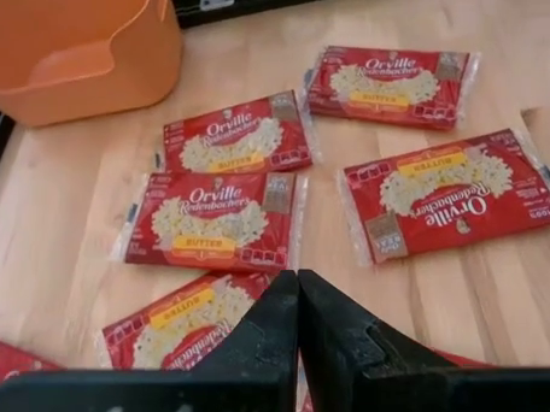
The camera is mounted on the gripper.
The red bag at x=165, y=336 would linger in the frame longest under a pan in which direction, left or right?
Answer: left
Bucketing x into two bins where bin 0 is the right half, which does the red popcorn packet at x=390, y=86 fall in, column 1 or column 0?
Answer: column 0
